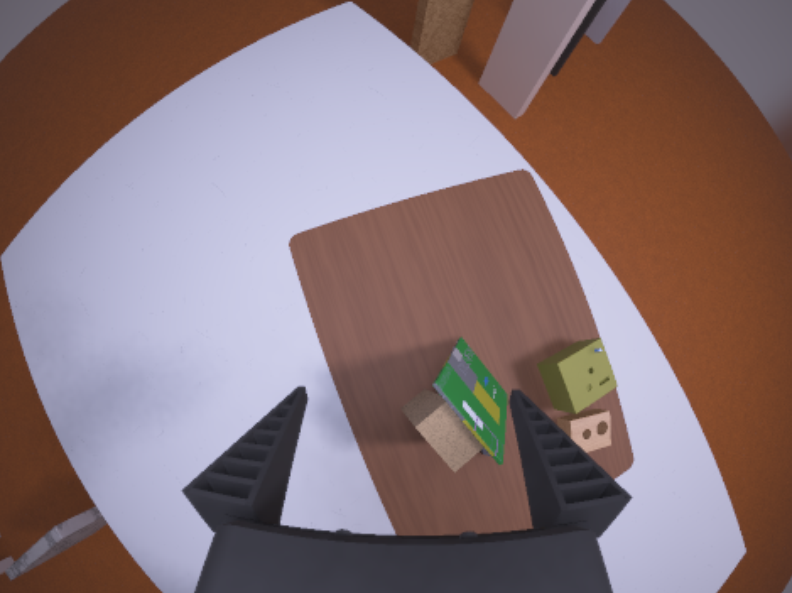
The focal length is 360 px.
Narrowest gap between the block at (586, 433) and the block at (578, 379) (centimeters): 1.2
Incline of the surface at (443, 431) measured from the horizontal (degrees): 0
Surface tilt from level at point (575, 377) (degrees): 1
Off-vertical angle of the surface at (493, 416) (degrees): 29
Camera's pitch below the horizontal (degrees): 79
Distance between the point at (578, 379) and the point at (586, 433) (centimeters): 9.0
